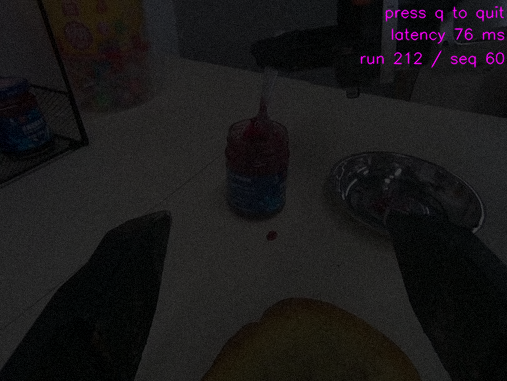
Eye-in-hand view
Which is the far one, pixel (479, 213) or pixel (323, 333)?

pixel (479, 213)

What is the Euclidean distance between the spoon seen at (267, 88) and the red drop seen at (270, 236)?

13.3 centimeters

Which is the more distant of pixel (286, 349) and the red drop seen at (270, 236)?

the red drop seen at (270, 236)

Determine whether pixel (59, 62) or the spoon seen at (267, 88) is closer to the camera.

the spoon seen at (267, 88)

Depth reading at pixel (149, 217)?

9.1 centimeters

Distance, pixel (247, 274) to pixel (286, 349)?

7.7 centimeters

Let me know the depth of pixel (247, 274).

24.9 centimeters

